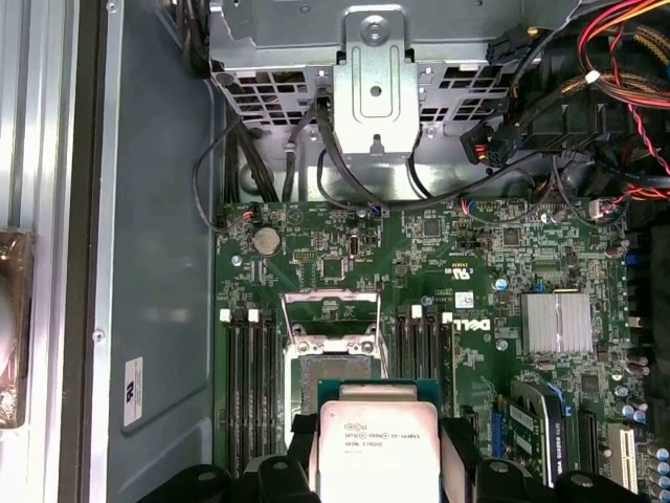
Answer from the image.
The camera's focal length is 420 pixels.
What distance is the spot at pixel x=7, y=122 from the camera at? Reply in plain English.
The range from the camera to the spot at pixel x=7, y=122 is 33.5 centimetres.

What distance is the motherboard at x=492, y=272 from the camera at? Reply in plain English.
The range from the camera to the motherboard at x=492, y=272 is 30.4 centimetres.

What distance is the spot at pixel x=669, y=169 from the camera at? Reply in plain English.
The range from the camera to the spot at pixel x=669, y=169 is 22.5 centimetres.

What distance is the cpu cover at x=333, y=297 from the camera at? Reply in plain English.
The range from the camera to the cpu cover at x=333, y=297 is 30.8 centimetres.

What distance is the spot at pixel x=653, y=480 from the camera at? Reply in plain English.
The range from the camera to the spot at pixel x=653, y=480 is 29.4 centimetres.

